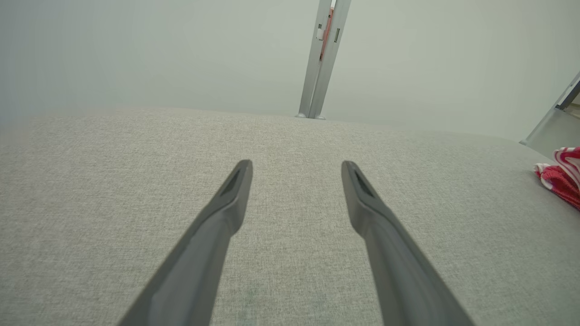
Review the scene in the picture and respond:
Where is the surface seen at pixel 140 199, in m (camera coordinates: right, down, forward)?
(-0.140, 0.041, 0.201)

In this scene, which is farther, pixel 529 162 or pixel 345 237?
pixel 529 162

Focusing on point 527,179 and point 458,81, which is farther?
point 458,81

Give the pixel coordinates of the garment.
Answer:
(561, 179)

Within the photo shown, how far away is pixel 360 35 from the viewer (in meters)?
0.605

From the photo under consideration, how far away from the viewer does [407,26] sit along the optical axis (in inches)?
23.80

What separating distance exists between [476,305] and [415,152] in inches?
8.99

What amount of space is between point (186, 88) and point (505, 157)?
30.63 inches

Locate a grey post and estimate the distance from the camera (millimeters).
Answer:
(321, 59), 634 millimeters

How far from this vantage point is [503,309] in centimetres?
17.1

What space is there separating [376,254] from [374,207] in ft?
0.051

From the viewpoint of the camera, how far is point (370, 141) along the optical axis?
36.3 cm

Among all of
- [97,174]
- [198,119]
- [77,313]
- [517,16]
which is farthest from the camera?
[517,16]

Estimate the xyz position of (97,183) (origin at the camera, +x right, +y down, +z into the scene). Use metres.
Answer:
(-0.190, 0.027, 0.208)

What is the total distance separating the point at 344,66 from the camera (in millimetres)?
652

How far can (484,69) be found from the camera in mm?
711

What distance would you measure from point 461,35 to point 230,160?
2.571 feet

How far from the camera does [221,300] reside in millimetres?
148

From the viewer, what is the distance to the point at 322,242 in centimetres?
19.5
